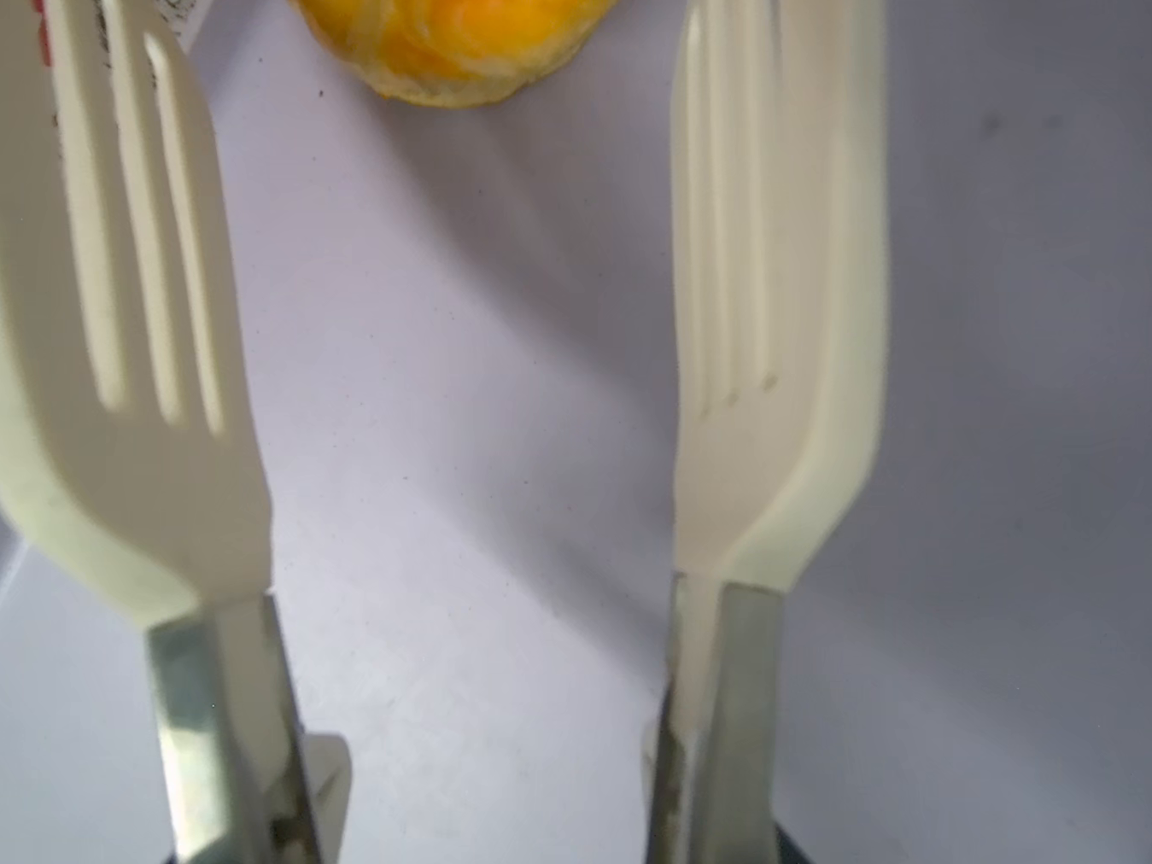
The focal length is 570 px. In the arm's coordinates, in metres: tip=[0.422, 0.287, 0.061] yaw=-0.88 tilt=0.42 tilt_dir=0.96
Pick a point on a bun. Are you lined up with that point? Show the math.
Bun: pixel (459, 17)
Spot straight below the gripper: (519, 652)
Offset right in the image ~ -0.008 m
Offset up in the image ~ 0.114 m
Image right, in the arm's axes = (cos(yaw), sin(yaw)) = (cos(-0.88), sin(-0.88)) = (0.637, -0.771)
Image up, in the arm's axes = (-sin(yaw), cos(yaw)) = (0.771, 0.637)
Move = offset right * image right + offset up * image up = -0.008 * (0.637, -0.771) + 0.114 * (0.771, 0.637) = (0.083, 0.079) m
Target = tip + move = (0.422, 0.287) + (0.083, 0.079) = (0.505, 0.366) m
Length of the move = sqrt(0.083**2 + 0.079**2) = 0.115 m
Lined up (within 0.02 m)? 0.115 >= 0.02, so no
